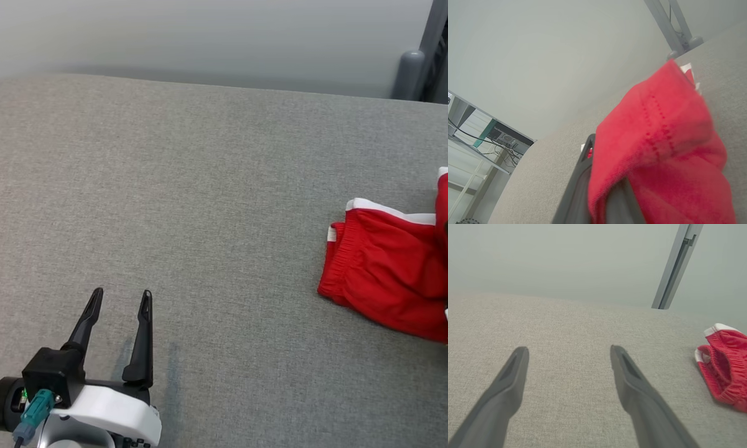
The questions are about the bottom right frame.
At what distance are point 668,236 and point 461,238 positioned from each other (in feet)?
2.046

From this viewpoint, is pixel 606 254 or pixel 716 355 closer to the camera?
pixel 716 355

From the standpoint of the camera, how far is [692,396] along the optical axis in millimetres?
248

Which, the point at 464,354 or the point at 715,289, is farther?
the point at 715,289

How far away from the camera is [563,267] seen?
64.7cm

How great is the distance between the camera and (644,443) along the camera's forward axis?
0.230 ft

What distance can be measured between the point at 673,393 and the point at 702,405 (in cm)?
3.1

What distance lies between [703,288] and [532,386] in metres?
0.722

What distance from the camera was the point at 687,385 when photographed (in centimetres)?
26.3

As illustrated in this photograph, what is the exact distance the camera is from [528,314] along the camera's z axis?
35.2cm

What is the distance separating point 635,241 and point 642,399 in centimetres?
64.5

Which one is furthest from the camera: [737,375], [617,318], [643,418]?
[617,318]

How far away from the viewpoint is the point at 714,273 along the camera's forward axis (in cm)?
72.3

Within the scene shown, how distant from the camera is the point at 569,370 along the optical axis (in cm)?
24.8

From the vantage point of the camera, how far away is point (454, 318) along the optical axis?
30.7 cm

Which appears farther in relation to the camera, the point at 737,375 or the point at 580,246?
the point at 580,246

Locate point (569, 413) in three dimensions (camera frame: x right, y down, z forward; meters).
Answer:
(-0.027, 0.075, 0.203)

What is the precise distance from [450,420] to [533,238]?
551 mm

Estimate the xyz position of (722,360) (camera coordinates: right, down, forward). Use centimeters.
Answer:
(14.8, 2.9, 26.4)

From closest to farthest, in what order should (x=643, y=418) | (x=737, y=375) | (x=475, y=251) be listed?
1. (x=643, y=418)
2. (x=737, y=375)
3. (x=475, y=251)

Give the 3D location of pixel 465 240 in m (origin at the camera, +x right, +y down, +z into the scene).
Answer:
(-0.390, -0.283, 0.557)

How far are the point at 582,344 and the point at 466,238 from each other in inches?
21.18

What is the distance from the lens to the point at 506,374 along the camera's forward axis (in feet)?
0.267
